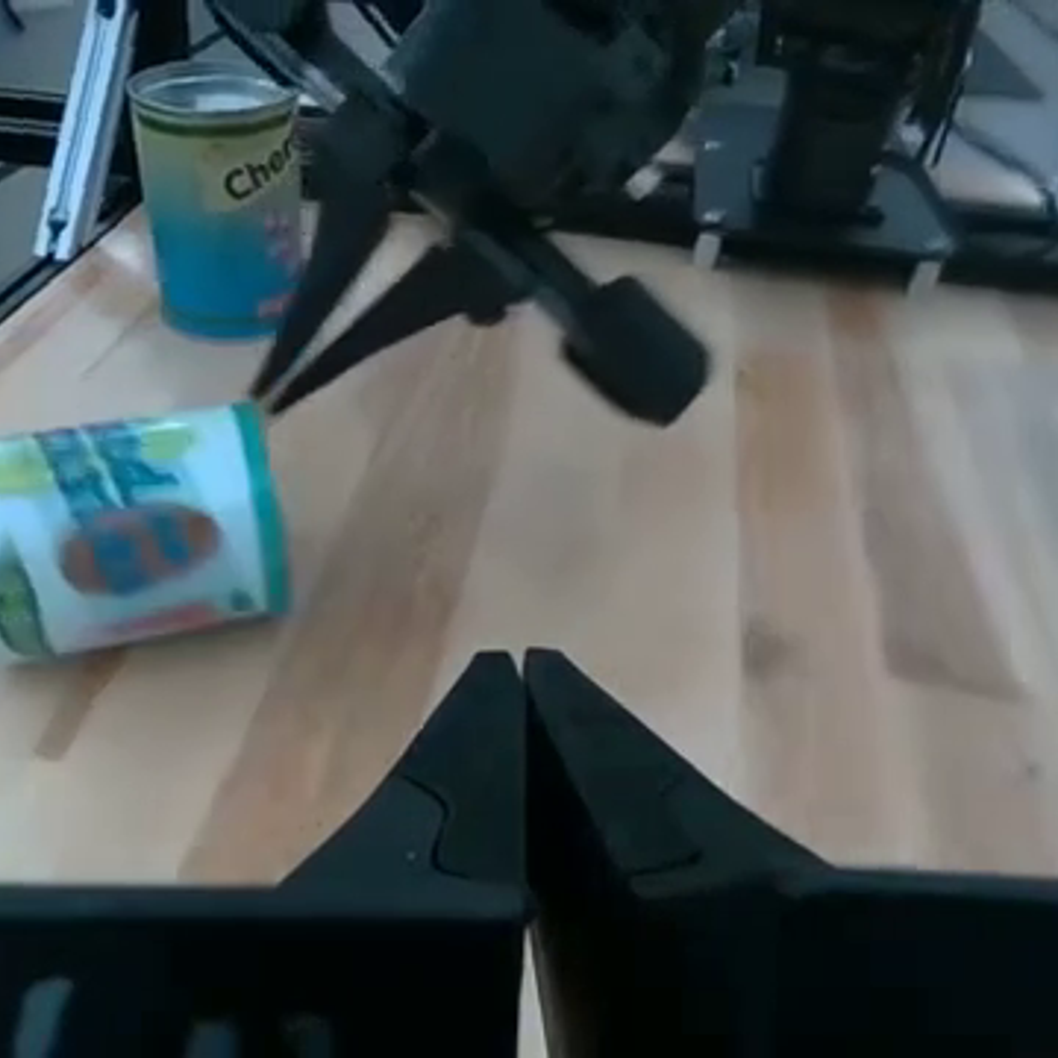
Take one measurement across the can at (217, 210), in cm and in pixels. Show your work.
Real size: about 10.9 cm
Edge pixels: (209, 63), (225, 336)
Apparent size = sqrt((225 - 209)^2 + (336 - 63)^2) = 273 px
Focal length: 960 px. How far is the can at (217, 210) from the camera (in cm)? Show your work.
Depth = focal length * real size / apparent size = 960 * 10.9 / 273 = 38.3 cm
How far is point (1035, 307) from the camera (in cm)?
46.9
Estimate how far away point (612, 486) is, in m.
0.350
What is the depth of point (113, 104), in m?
0.485
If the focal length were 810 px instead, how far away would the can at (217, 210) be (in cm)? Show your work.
Depth = focal length * real size / apparent size = 810 * 10.9 / 273 = 32.3 cm
